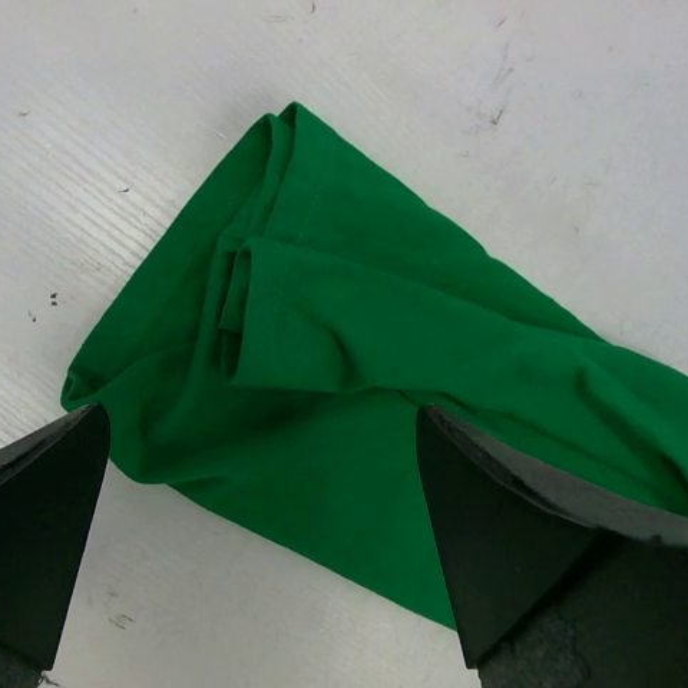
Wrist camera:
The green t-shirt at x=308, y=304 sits 90 mm from the gripper's fingertips.
